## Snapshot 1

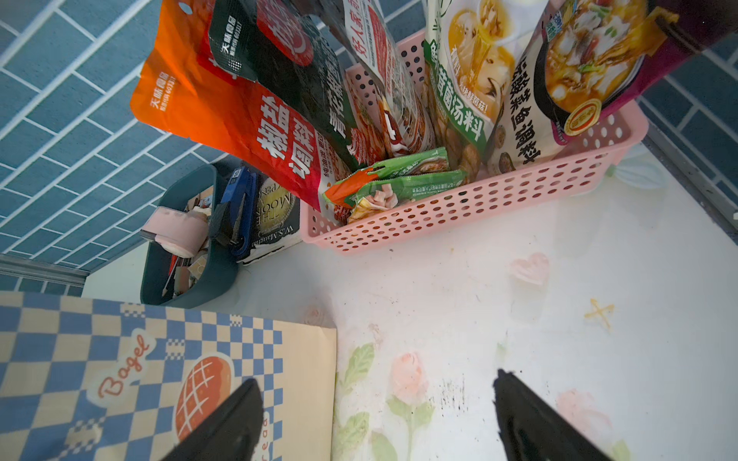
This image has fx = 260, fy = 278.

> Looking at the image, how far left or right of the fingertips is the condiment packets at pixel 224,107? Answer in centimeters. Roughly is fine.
From here, 12cm left.
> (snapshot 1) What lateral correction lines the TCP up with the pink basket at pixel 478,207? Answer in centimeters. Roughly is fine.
12cm right or so.
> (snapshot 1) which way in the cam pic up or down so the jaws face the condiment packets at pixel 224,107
It's up.
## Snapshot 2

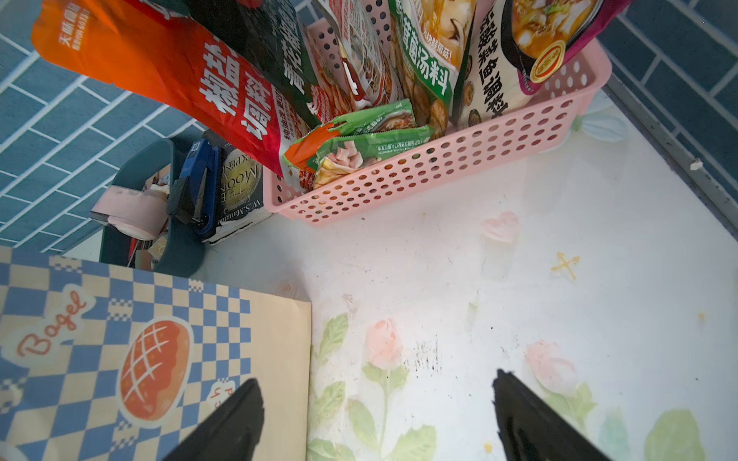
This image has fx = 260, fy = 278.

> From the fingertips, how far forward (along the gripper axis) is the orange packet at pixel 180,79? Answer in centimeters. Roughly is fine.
15cm more.
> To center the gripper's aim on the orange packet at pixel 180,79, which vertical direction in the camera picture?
The gripper should go up.
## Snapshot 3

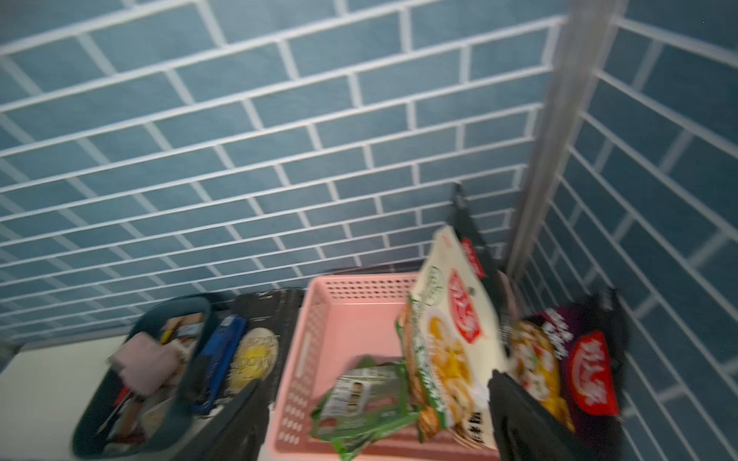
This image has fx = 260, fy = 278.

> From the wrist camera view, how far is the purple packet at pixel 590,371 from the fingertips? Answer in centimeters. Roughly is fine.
Close to 29cm.
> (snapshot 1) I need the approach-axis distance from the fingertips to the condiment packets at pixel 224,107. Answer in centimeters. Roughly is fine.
16cm forward.
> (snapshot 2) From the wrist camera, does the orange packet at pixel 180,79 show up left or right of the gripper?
Going by the photo, left.
